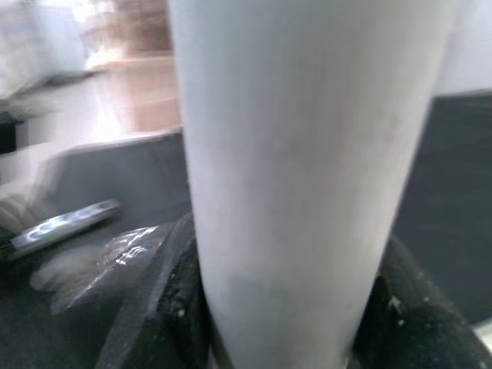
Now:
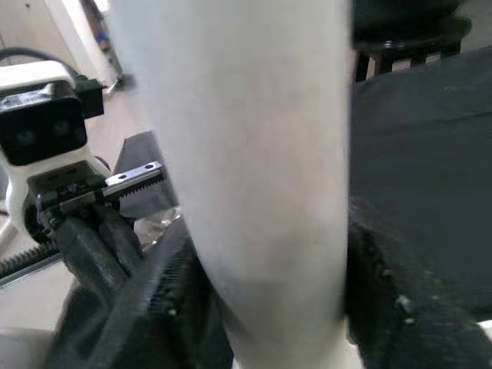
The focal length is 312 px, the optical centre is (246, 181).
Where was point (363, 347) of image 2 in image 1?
on the gripper
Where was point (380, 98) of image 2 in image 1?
hidden
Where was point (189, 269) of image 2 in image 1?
on the gripper
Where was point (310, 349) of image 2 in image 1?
out of view
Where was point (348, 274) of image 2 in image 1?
on the gripper
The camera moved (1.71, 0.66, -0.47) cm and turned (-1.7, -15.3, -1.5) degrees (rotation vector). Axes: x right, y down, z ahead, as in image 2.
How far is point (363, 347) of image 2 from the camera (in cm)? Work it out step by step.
In image 1: it moves with the camera, so can't triangulate
Depth ≈ 6.8 cm
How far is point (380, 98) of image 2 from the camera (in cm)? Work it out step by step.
In image 1: hidden, so can't triangulate
Depth ≈ 40.9 cm
